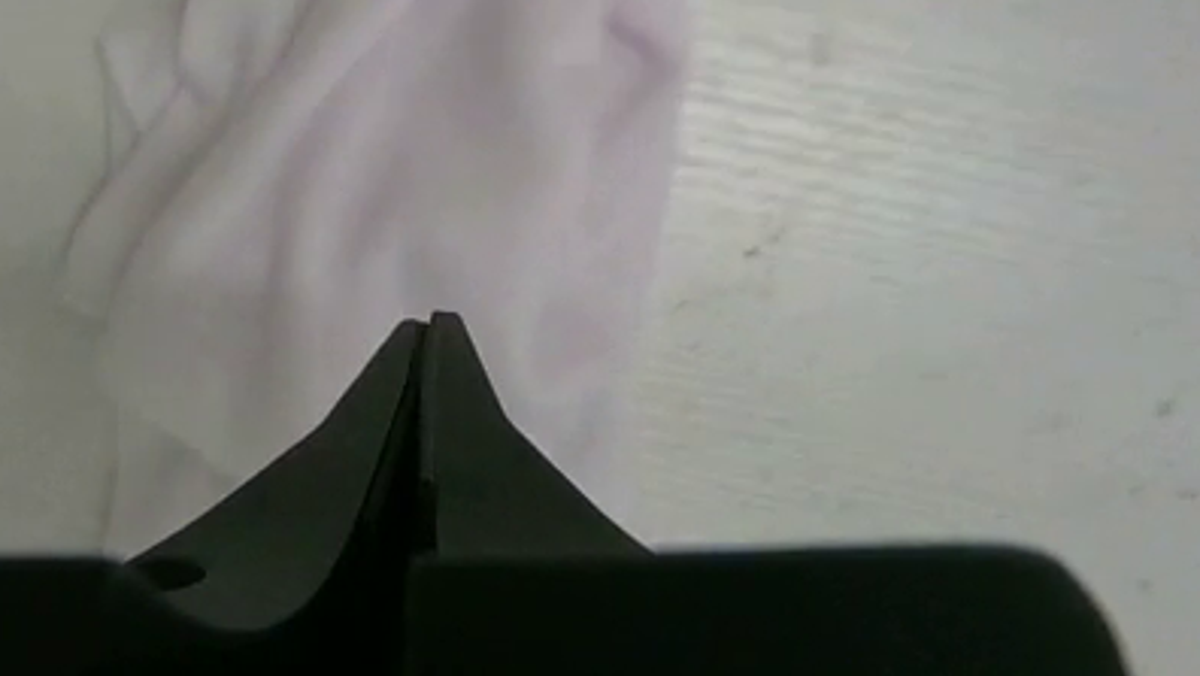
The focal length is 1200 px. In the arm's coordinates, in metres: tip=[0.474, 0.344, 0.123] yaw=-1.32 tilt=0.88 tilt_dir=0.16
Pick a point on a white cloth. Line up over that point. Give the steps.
White cloth: at (398, 104)
Spot straight below the gripper: (397, 287)
Gap right in the image ≈ 0.000 m
Gap up in the image ≈ 0.038 m
Image right, in the arm's axes = (cos(yaw), sin(yaw)) = (cos(-1.32), sin(-1.32)) = (0.248, -0.969)
Image up, in the arm's axes = (-sin(yaw), cos(yaw)) = (0.969, 0.248)
Move = gap right × image right + gap up × image up = 0.000 × (0.248, -0.969) + 0.038 × (0.969, 0.248) = (0.037, 0.009) m
Goal = tip + move = (0.474, 0.344) + (0.037, 0.009) = (0.511, 0.353) m
Distance to move = √(0.037² + 0.009²) = 0.038 m
Lined up before moving (within 0.02 m)? 0.038 ≥ 0.02, so no
